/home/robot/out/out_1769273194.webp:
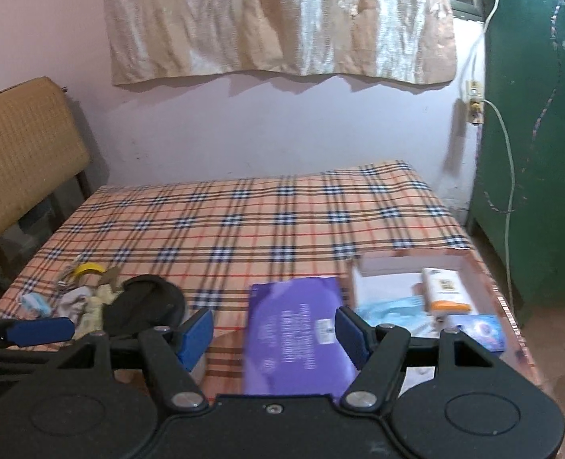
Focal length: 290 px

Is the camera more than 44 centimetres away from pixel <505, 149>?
yes
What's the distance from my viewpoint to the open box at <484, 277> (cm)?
The open box at <484, 277> sits about 33.7 centimetres away.
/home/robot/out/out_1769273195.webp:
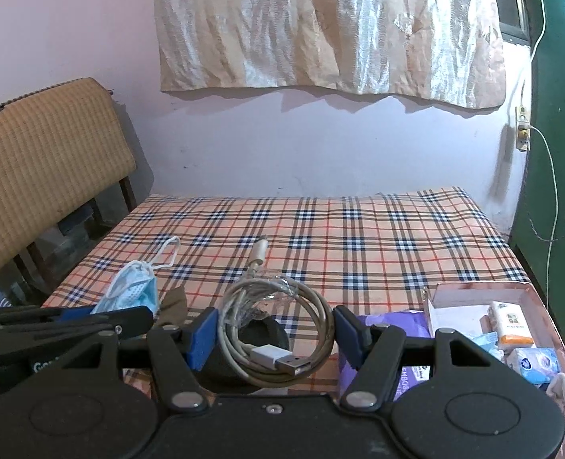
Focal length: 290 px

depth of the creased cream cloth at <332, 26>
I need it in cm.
Somewhere near 80.2 centimetres.
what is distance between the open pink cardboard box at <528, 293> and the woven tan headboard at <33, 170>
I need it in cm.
Approximately 122.7 centimetres.
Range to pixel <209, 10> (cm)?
80.8 centimetres.
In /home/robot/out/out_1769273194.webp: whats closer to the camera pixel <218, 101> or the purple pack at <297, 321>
The purple pack at <297, 321>, by the look of it.
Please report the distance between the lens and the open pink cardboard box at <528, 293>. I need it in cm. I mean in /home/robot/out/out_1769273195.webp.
Close to 32.4 centimetres.
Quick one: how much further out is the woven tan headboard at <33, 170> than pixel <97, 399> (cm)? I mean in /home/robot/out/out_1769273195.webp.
Roughly 62.5 centimetres.
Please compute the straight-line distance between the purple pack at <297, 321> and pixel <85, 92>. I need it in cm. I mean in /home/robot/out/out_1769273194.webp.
Roughly 134.0 centimetres in a straight line.
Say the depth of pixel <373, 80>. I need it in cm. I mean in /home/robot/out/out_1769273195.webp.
Its depth is about 87.5 centimetres.
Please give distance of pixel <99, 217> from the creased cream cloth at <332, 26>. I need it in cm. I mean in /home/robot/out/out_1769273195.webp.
It comes to 141.2 centimetres.
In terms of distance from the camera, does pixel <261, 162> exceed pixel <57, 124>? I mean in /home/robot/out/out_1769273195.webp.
yes
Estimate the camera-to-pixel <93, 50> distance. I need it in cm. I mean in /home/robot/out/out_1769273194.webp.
Approximately 88.5 centimetres.
